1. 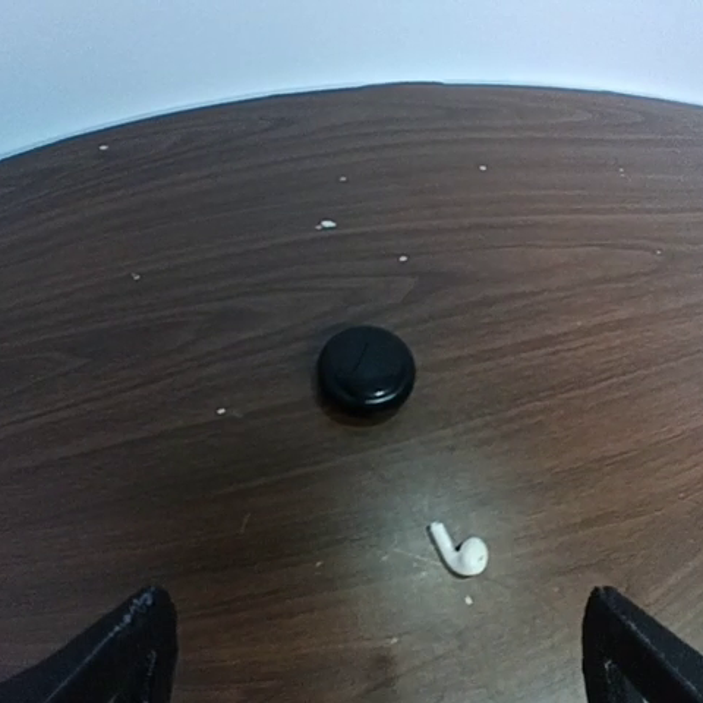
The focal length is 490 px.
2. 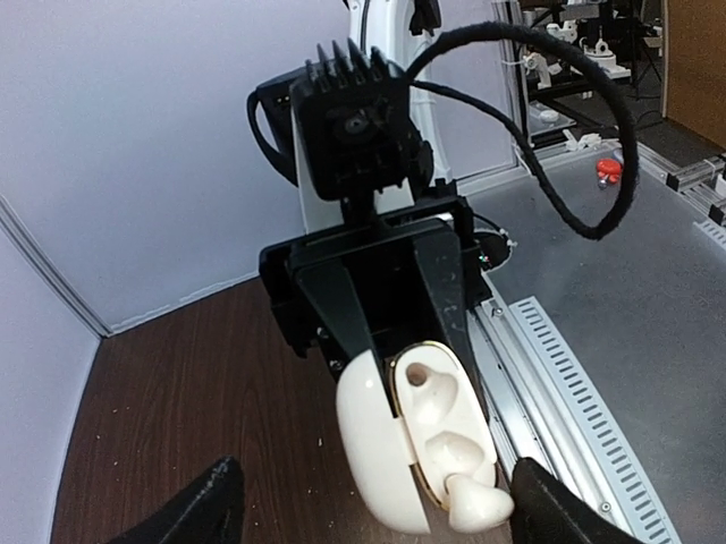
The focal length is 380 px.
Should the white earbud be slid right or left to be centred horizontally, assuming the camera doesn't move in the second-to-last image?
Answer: Left.
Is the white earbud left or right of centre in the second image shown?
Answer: Right.
